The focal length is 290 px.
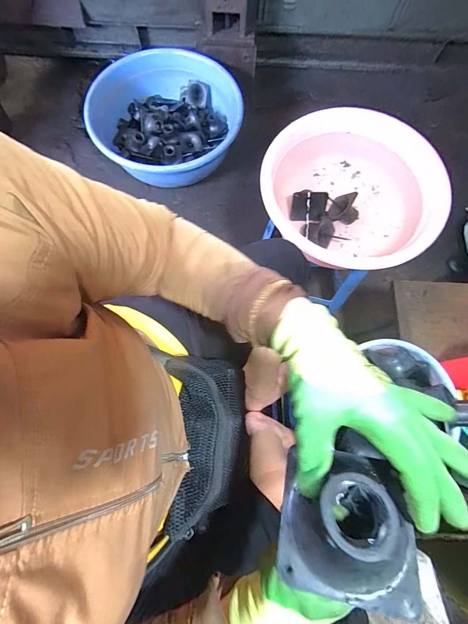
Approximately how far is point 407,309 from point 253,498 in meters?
0.58

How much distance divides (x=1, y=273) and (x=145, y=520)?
0.617 feet

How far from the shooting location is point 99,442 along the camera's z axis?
174 millimetres

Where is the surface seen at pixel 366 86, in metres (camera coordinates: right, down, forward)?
(0.721, -1.229, 1.589)

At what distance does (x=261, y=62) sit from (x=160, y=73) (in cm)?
57.4

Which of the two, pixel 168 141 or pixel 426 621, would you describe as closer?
pixel 426 621

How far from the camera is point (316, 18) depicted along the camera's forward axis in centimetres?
133.8

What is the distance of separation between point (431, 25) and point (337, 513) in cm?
204.3

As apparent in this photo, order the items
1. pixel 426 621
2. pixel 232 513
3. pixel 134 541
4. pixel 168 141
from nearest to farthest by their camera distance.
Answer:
1. pixel 134 541
2. pixel 232 513
3. pixel 426 621
4. pixel 168 141

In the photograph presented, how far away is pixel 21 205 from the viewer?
0.14 meters

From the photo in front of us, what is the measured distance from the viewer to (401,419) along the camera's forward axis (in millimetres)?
205

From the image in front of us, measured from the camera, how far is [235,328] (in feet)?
0.92

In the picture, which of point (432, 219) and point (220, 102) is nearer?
point (432, 219)

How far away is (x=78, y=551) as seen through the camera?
0.539 ft

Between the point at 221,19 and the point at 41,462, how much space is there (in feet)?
5.81

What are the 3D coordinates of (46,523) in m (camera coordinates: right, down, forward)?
(-0.097, 0.109, 0.151)

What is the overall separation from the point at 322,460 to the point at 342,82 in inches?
78.69

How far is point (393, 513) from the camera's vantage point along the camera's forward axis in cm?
18.2

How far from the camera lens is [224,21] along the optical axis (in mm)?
1289

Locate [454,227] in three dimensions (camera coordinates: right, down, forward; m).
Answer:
(1.022, -0.390, 1.351)

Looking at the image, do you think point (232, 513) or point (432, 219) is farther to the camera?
point (432, 219)

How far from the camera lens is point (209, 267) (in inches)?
11.05

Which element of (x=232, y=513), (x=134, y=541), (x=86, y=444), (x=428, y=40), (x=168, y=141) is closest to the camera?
(x=86, y=444)
